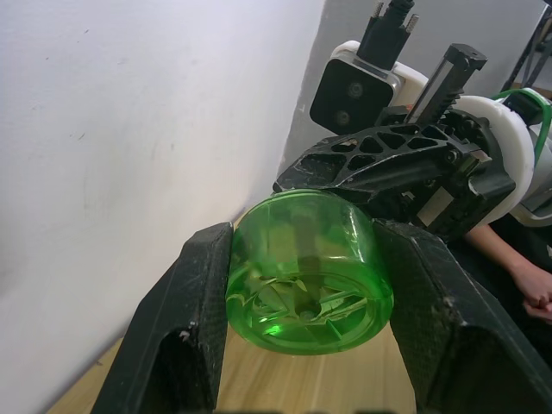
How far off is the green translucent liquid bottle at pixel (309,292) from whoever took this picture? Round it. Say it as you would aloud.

Three inches.

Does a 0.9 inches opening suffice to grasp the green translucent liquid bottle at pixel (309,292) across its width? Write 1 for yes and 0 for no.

0

